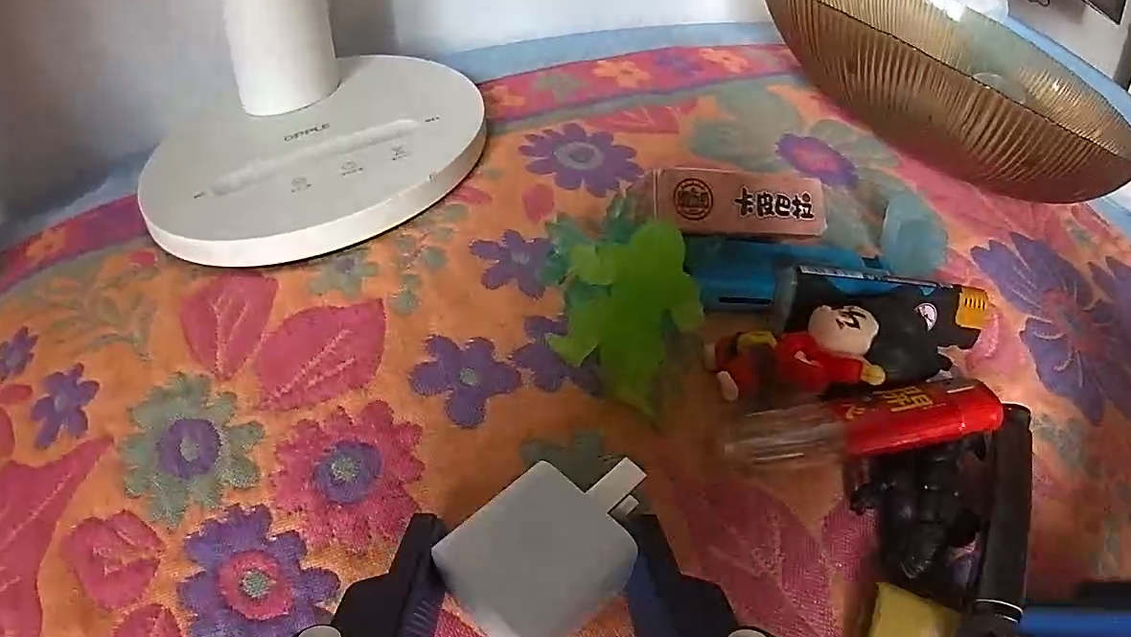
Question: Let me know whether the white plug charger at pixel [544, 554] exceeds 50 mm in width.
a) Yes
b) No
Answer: b) No

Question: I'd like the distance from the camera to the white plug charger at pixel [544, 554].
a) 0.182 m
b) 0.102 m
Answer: b) 0.102 m

